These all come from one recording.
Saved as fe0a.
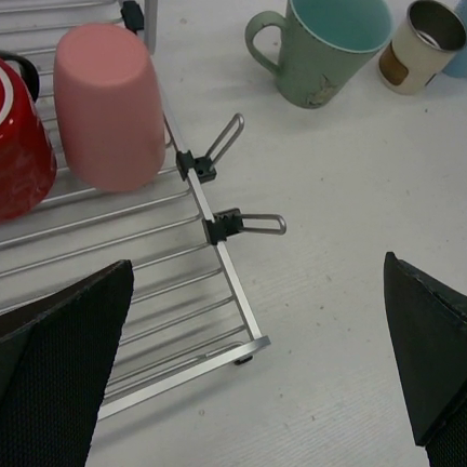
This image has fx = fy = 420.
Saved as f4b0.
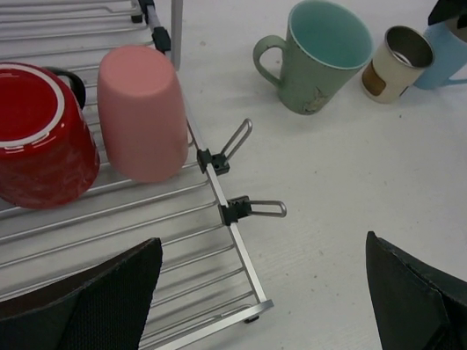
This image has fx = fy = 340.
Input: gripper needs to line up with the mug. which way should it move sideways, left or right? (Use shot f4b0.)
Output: Right.
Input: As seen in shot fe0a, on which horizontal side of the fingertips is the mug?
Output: Right.
